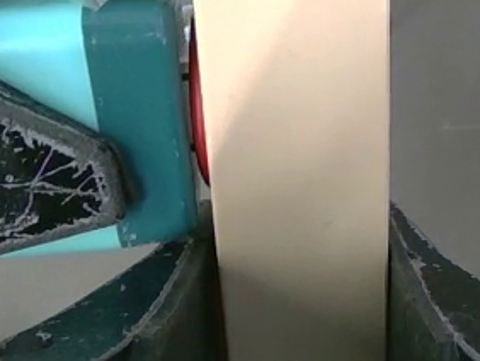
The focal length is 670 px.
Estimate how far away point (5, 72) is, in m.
0.095
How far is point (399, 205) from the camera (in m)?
0.269
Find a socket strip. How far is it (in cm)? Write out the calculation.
Pixel: (295, 19)
Endpoints: (208, 120), (387, 120)
Span in the image = 387 - 208 = 179 px
Physical span ≈ 2.7 cm
Distance = focal length · physical span / span in the image = 670 · 2.7 / 179 = 10.1 cm
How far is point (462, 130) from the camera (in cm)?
26.5
